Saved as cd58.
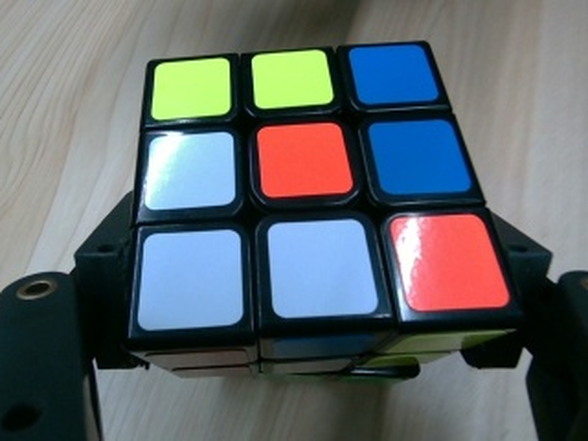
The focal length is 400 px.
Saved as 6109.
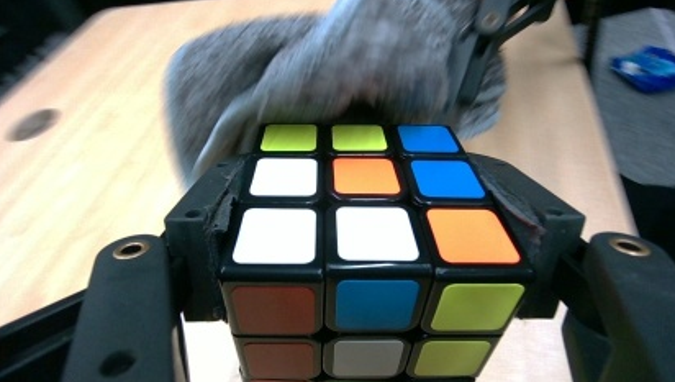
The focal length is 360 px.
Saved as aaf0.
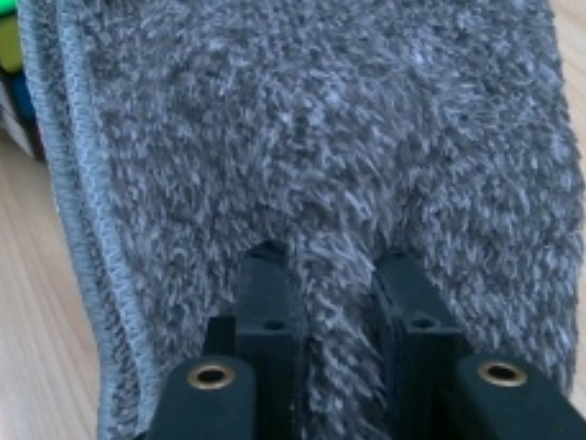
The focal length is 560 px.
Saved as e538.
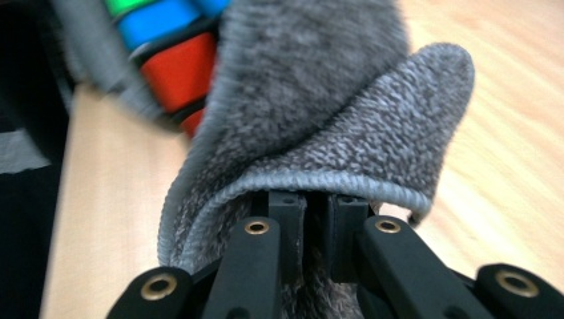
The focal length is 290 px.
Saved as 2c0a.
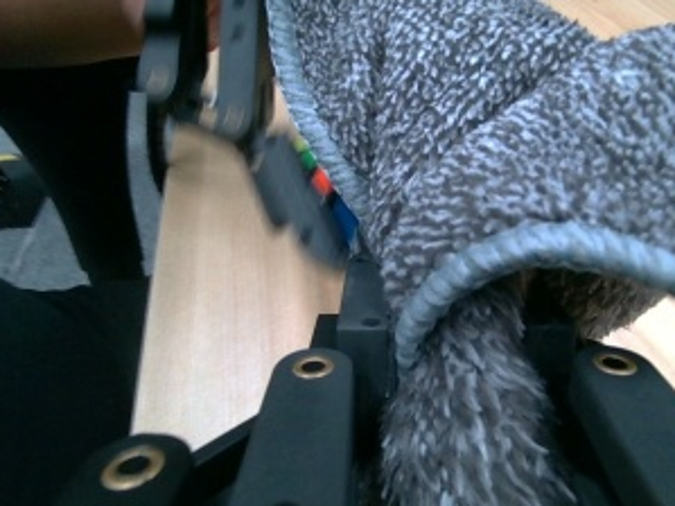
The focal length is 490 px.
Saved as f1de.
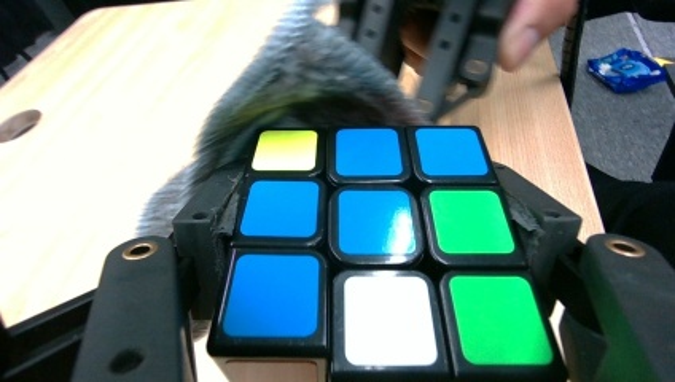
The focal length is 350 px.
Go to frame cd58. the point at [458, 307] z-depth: 6.3 cm
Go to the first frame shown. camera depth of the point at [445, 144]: 7.8 cm
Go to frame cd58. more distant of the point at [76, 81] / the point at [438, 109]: the point at [76, 81]
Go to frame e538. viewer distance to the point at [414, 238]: 6.4 cm
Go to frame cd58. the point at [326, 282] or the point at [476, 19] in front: the point at [326, 282]
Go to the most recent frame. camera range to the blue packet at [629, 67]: 113.5 cm
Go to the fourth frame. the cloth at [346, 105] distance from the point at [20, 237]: 23.2 cm
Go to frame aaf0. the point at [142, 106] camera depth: 12.9 cm
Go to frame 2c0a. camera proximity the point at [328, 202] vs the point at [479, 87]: the point at [479, 87]
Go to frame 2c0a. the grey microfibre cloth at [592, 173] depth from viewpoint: 6.5 cm
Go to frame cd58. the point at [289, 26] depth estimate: 18.2 cm
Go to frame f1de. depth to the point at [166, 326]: 5.2 cm
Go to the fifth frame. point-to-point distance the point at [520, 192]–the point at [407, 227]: 1.8 cm
